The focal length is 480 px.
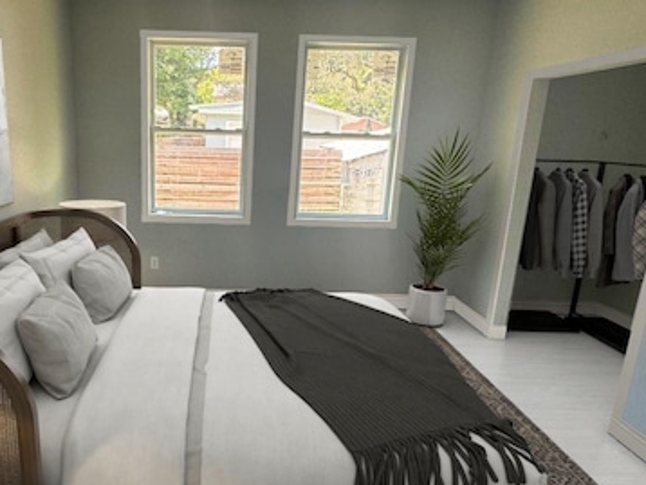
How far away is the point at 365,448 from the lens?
154 cm

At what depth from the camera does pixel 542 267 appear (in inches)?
162

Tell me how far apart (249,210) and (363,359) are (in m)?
2.32

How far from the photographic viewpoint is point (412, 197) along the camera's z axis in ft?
14.4

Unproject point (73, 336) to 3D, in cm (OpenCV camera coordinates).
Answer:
(-91, 34, 160)

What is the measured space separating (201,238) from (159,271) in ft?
1.60

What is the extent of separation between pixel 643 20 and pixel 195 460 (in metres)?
2.99

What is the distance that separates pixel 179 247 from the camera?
13.4ft

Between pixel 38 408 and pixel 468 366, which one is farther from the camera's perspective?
pixel 468 366

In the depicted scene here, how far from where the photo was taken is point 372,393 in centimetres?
184

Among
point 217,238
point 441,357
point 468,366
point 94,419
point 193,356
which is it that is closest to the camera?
point 94,419

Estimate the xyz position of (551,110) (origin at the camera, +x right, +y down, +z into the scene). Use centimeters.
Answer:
(174, -105, 431)

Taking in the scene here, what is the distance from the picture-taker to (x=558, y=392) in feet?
10.8

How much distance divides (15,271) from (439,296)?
321 centimetres

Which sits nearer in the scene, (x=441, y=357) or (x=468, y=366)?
(x=441, y=357)

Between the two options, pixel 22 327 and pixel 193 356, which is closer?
pixel 22 327

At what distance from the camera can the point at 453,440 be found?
1655 mm

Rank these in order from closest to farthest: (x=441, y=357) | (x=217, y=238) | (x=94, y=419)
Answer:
(x=94, y=419), (x=441, y=357), (x=217, y=238)

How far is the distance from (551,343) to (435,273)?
3.15ft

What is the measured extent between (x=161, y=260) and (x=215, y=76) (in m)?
1.65

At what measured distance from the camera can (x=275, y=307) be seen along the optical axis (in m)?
2.59

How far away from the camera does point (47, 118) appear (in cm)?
308

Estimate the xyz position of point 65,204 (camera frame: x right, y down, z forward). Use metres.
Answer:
(-1.77, -0.26, 3.01)
